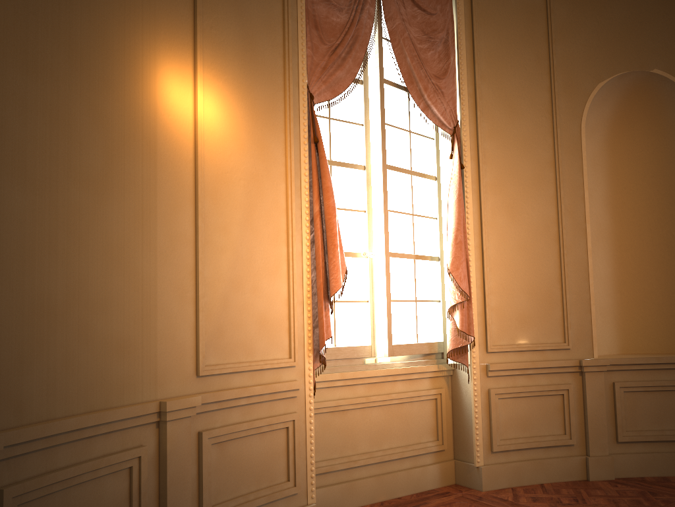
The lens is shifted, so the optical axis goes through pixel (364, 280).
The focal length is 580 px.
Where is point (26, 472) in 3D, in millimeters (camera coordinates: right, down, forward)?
(-1146, 650, 1983)

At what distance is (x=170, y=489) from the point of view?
2.58 metres

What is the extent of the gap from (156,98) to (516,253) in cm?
279

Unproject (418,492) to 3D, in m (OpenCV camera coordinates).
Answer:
(0.39, 1.50, 4.14)

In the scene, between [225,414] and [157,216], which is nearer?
[157,216]

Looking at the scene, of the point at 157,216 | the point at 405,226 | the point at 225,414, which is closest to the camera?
the point at 157,216

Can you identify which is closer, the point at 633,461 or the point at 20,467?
the point at 20,467

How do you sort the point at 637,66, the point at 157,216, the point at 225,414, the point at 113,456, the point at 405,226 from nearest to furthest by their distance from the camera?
the point at 113,456 → the point at 157,216 → the point at 225,414 → the point at 405,226 → the point at 637,66

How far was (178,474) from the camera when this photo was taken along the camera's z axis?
2624mm

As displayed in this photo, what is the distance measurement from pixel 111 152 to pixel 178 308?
755 millimetres

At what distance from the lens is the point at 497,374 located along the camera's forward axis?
4.25 meters

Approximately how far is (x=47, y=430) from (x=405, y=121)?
317 centimetres

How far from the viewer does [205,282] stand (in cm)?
291

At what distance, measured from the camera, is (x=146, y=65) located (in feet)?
8.71

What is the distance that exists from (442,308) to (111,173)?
2.66m

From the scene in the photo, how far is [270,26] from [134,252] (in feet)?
5.54

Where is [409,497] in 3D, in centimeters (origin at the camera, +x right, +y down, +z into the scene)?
(31, 149, 403)

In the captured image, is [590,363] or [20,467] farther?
[590,363]

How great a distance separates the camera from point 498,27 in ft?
14.8

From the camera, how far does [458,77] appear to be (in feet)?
14.4

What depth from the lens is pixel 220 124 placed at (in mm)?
3068

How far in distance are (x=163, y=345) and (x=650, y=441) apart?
368 cm

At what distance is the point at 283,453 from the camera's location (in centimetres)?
327
